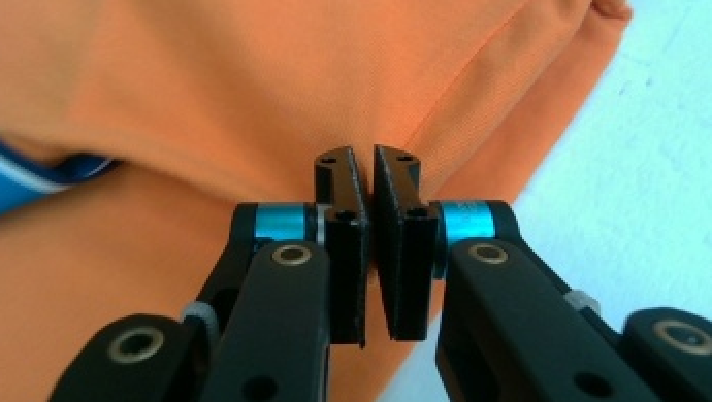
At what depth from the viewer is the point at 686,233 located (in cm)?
14.2

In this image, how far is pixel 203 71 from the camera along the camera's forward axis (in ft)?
0.49

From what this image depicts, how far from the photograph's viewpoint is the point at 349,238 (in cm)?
8.6

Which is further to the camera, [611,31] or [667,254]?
[611,31]

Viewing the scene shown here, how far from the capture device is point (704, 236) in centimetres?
14.2

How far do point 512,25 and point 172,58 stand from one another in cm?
11.4

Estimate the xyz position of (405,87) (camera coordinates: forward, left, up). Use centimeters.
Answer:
(14.1, -1.5, 3.5)

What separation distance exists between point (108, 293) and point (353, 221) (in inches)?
3.52

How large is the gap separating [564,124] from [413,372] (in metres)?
0.10

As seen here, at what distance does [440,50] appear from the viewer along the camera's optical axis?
0.15m

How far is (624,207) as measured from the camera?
14.6 centimetres

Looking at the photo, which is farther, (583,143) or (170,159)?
(583,143)

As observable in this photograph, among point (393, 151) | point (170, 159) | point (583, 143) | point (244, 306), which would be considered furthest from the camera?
point (583, 143)

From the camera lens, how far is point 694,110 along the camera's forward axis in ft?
0.53

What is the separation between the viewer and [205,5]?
15.4cm

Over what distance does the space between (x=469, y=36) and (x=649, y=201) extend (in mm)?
77

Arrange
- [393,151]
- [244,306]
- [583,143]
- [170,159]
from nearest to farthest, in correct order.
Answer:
[244,306] < [393,151] < [170,159] < [583,143]

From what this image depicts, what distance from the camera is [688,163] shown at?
0.501ft

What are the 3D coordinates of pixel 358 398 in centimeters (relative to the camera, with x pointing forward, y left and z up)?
(12.2, 0.0, -5.5)

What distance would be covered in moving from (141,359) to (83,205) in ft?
0.36

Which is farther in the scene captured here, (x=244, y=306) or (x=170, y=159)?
(x=170, y=159)

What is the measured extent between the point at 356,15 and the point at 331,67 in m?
0.02

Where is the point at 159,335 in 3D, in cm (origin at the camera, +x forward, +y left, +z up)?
(6.0, 2.7, -1.9)
